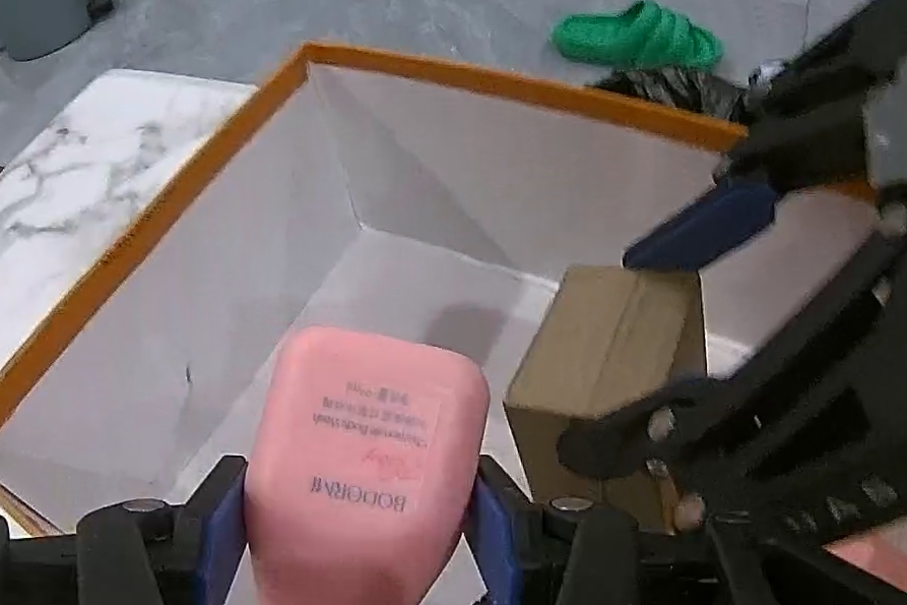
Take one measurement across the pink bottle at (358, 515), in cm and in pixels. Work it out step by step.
Physical size ≈ 3.9 cm
Edge pixels: (245, 491), (457, 536)
Size in pixels = √((457 − 245)² + (536 − 491)²) = 217 px
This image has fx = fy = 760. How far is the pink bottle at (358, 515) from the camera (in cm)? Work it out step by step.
Distance from the camera = focal length × physical size / size in pixels = 760 × 3.9 / 217 = 13.7 cm
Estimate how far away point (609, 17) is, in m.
1.071
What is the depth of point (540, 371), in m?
0.193
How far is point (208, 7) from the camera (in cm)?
147.9
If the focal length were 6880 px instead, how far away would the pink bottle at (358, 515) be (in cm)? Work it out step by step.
Distance from the camera = focal length × physical size / size in pixels = 6880 × 3.9 / 217 = 123.6 cm
